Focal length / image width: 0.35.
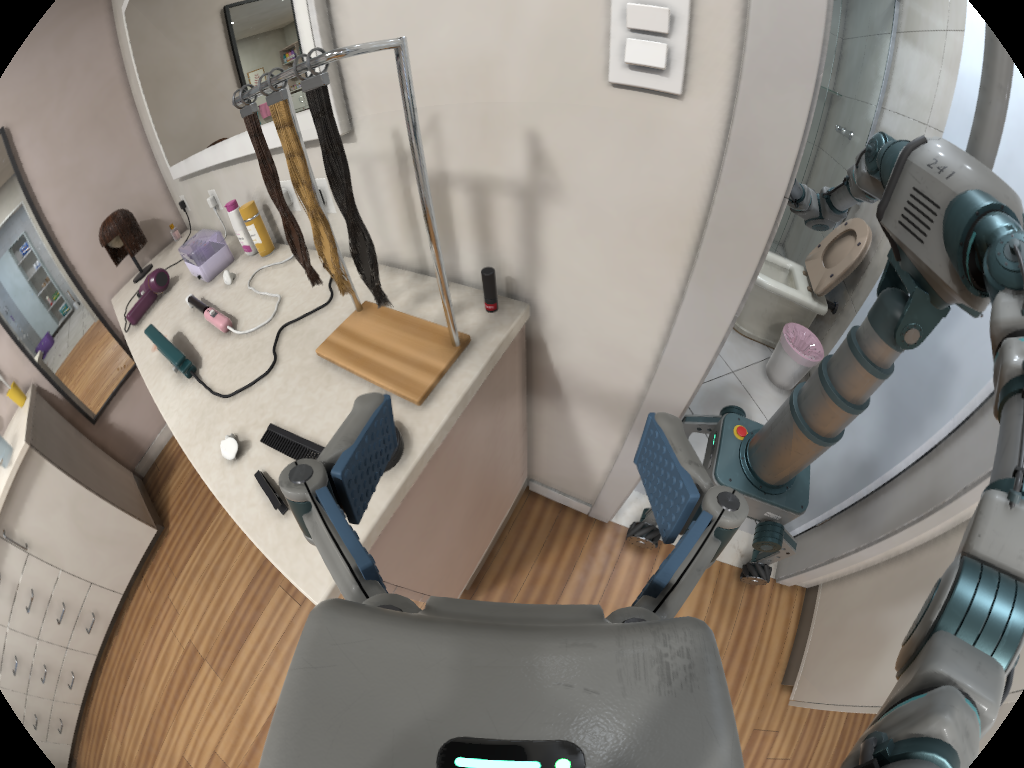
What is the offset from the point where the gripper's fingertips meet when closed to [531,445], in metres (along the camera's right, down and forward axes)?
(0.050, 0.148, 0.819)

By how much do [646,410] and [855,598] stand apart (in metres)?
0.982

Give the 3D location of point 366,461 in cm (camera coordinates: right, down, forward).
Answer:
(-4.7, 2.5, 10.8)

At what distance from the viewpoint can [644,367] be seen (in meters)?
0.550

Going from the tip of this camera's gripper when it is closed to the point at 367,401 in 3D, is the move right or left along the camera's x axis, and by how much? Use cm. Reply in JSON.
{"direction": "left", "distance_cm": 5.4}

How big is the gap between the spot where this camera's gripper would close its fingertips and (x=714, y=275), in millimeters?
358

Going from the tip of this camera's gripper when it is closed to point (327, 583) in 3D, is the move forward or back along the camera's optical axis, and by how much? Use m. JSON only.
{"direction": "forward", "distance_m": 0.178}

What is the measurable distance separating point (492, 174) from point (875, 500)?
1153 mm

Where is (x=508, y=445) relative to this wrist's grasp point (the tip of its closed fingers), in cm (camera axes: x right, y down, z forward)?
(-1.0, 11.9, 65.0)

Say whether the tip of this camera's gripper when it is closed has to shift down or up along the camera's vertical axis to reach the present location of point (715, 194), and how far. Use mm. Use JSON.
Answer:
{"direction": "up", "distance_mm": 214}

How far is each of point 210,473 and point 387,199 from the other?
1.717 ft

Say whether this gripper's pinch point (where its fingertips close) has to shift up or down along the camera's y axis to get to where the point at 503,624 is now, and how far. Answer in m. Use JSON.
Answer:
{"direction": "down", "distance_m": 0.022}

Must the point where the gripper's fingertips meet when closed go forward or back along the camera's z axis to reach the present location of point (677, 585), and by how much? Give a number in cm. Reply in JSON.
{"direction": "back", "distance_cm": 6.9}

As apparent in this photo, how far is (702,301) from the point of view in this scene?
1.303ft

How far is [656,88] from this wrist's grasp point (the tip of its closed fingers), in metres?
0.349

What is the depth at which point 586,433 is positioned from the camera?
779mm

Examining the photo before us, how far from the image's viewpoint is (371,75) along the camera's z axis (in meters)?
0.349

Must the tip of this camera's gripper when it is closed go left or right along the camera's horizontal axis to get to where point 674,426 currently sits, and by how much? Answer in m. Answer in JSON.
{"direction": "right", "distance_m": 0.056}

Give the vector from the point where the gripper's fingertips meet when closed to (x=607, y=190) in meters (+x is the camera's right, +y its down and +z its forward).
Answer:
(0.109, -0.242, 0.232)

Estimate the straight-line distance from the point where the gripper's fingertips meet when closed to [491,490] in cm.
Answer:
69.6
